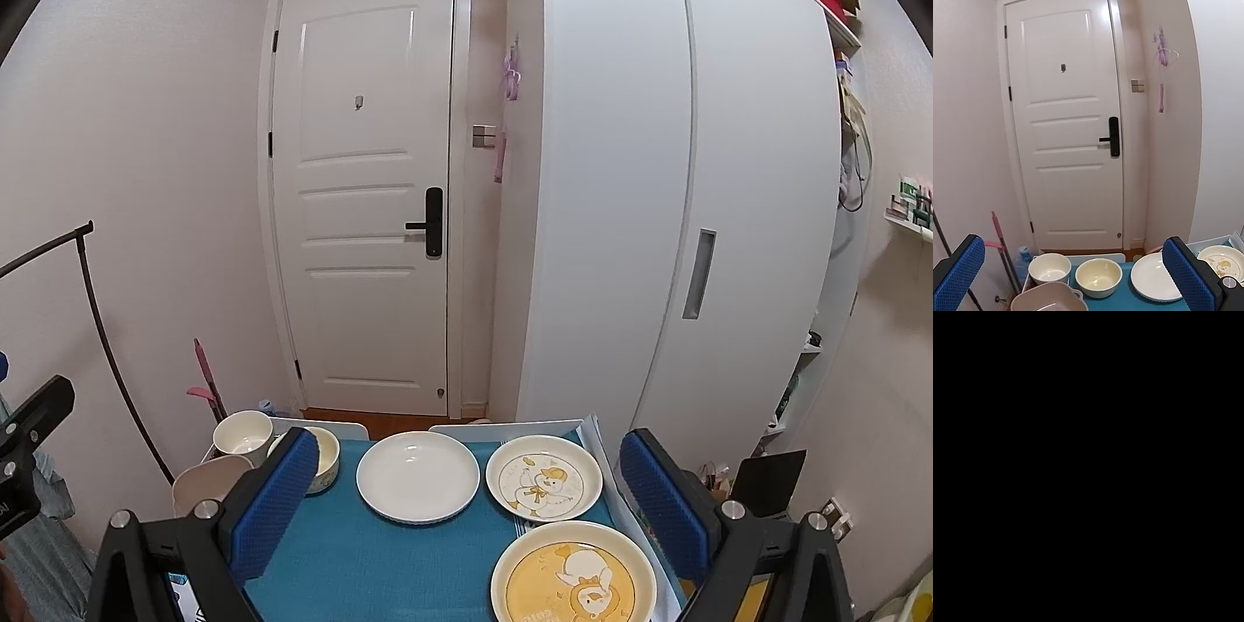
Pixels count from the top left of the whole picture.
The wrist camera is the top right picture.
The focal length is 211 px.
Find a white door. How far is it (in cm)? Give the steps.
Location: (1064, 121)
Opposite edges: (1015, 126), (1121, 117)
Size in the image = √((1121 - 1015)² + (126 - 117)²) = 106 px
Physical size ≈ 69.2 cm
Distance from the camera = focal length × physical size / size in the image = 211 × 69.2 / 106 = 137.7 cm
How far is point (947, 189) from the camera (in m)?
0.784
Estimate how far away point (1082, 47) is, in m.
1.128
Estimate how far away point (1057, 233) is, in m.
1.594
